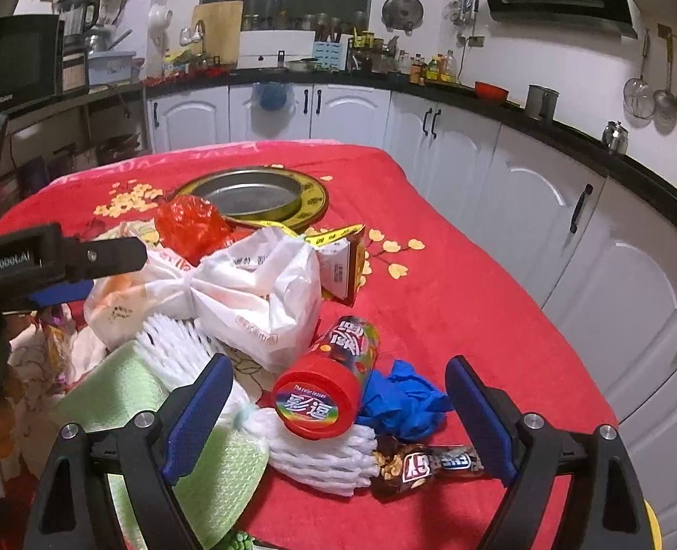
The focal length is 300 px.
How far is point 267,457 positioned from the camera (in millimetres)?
110

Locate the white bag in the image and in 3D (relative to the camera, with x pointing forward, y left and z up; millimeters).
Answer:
(264, 292), at (146, 37, -9)

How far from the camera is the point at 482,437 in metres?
0.075

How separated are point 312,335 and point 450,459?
96 mm

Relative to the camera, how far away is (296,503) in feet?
0.369

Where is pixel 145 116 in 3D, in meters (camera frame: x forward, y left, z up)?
(1.063, 0.936, 0.776)

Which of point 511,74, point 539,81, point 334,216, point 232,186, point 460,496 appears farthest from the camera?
point 511,74

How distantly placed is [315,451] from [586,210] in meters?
0.727

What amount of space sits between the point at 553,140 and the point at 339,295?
71.8cm

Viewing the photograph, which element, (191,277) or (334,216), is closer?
(191,277)

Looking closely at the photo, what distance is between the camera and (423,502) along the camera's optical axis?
0.115m

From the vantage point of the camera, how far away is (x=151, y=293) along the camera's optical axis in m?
0.152

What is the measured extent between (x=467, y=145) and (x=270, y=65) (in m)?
1.418

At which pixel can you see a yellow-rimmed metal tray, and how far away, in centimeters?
(264,195), 35.3 centimeters

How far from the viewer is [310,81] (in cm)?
123.0

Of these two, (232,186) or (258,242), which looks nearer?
(258,242)

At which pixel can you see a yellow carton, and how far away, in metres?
[341,262], 0.211 metres

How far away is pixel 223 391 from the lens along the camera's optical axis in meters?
0.098

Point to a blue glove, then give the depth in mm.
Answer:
(404, 398), 129 mm

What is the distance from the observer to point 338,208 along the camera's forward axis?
1.101ft

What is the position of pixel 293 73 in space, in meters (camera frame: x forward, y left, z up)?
(1.184, 0.220, 0.977)

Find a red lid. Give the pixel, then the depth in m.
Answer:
(326,398), 0.103 m

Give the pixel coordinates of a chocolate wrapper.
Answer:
(424, 465)
